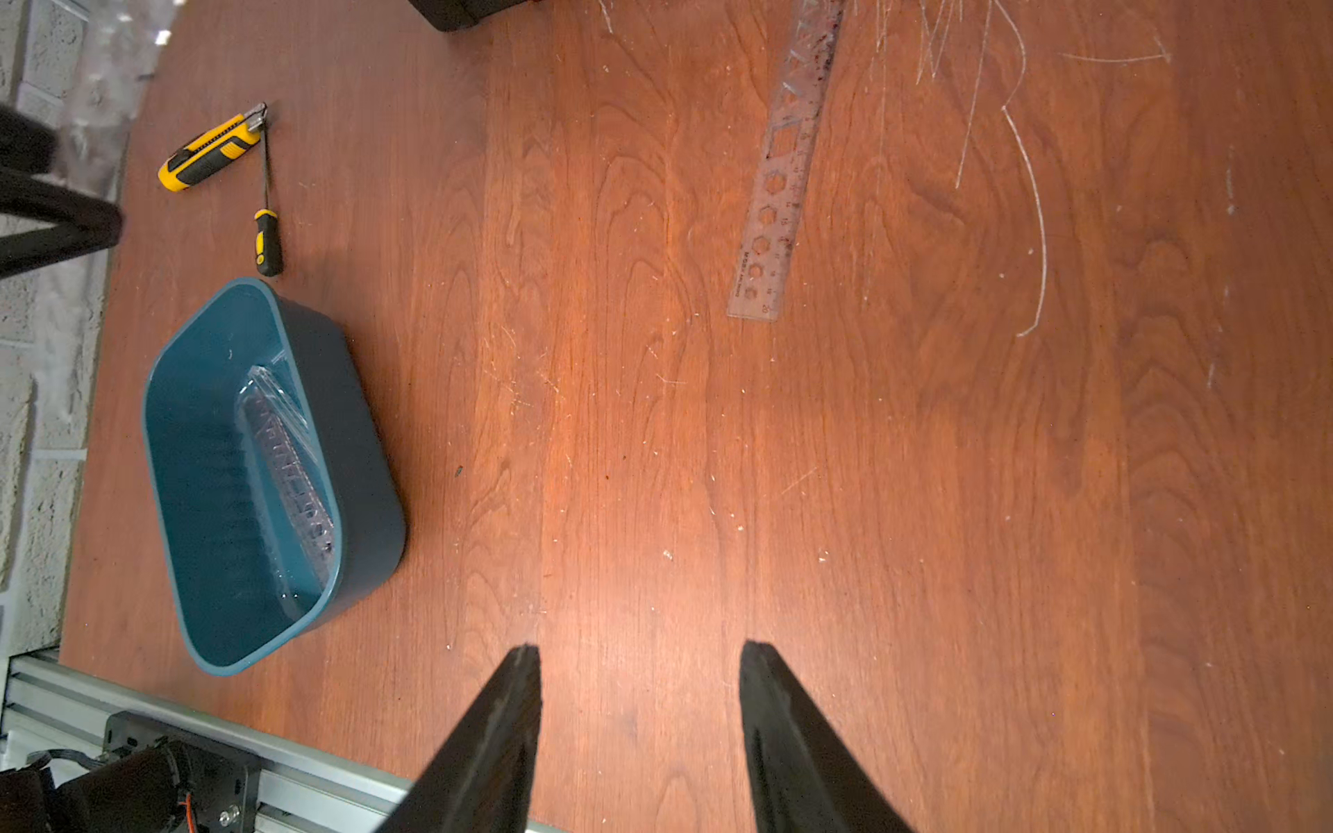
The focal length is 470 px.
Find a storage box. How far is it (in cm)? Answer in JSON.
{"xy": [360, 505], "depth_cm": 30.6}
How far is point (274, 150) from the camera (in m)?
0.431
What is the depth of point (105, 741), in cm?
43.0
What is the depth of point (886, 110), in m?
0.267
